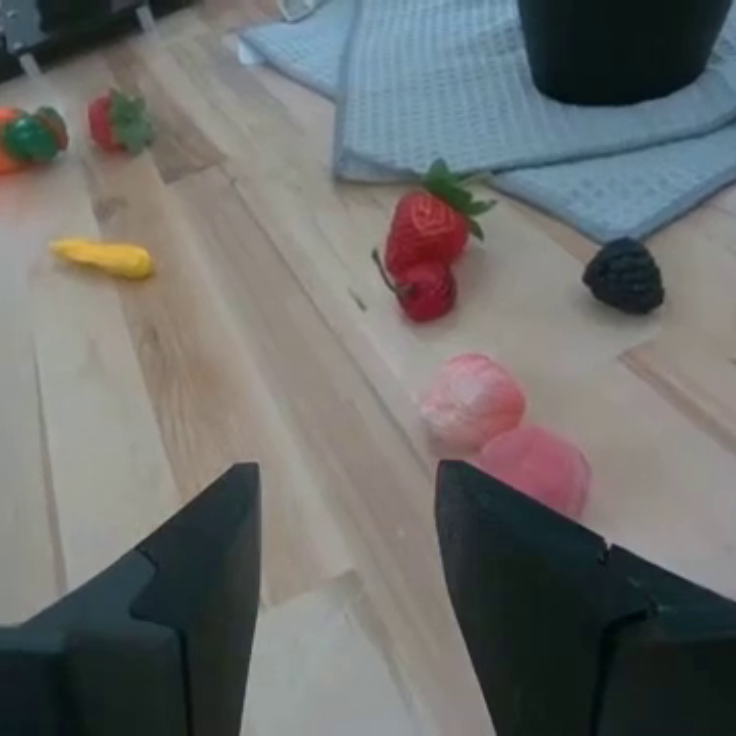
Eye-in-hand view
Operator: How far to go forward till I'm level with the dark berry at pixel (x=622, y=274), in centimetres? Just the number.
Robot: 12.8
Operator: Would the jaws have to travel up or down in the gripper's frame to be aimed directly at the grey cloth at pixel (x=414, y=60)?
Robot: up
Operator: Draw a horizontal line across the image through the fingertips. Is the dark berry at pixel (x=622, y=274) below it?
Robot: No
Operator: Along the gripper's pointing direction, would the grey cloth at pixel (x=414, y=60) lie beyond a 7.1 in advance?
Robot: Yes
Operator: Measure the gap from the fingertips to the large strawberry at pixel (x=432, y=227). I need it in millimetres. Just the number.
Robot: 173
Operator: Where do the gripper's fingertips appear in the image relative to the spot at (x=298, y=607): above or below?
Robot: Above
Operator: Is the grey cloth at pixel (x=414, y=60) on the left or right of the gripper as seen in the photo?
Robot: right
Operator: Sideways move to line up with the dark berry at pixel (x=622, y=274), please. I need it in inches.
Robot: 4.1 right
